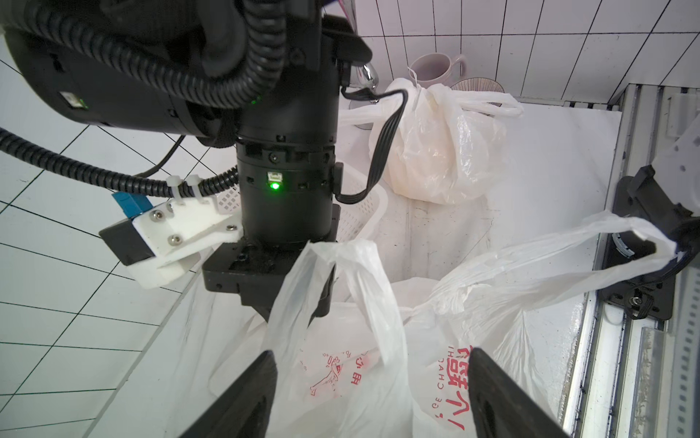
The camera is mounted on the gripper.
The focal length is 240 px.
How far does point (568, 203) sit from point (443, 241)?
A) 0.049 m
B) 0.200 m
C) 0.024 m
D) 0.099 m
B)
Between point (451, 237) and point (131, 373), what's the distance?
A) 0.464 m
B) 0.318 m
C) 0.218 m
D) 0.677 m
D)
From the camera's point of view, is point (451, 237) or point (131, 373) farther away?
A) point (451, 237)
B) point (131, 373)
B)
Point (200, 327) from point (580, 43), distance?
A) 1.900 m
B) 0.872 m
C) 9.028 m
D) 4.141 m
B)
